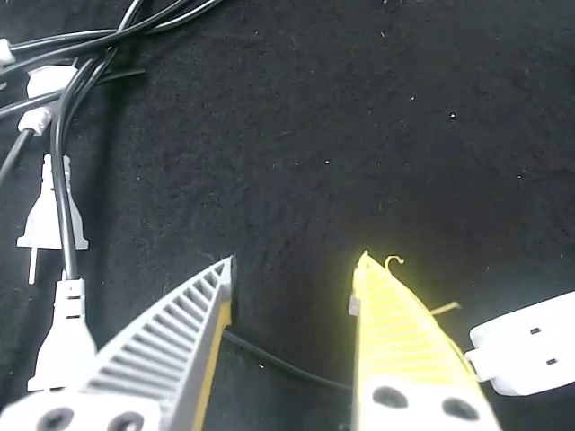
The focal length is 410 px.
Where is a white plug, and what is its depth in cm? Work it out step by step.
Position in the image: (66, 354)
Edge pixels: (49, 333), (95, 346)
Size in pixels = √((95 - 49)² + (346 - 333)²) = 48 px
Physical size ≈ 1.7 cm
Distance = focal length · physical size / size in pixels = 410 · 1.7 / 48 = 14.5 cm
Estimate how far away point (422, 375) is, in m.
0.083
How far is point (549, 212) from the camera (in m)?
0.197
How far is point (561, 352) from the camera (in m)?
0.151
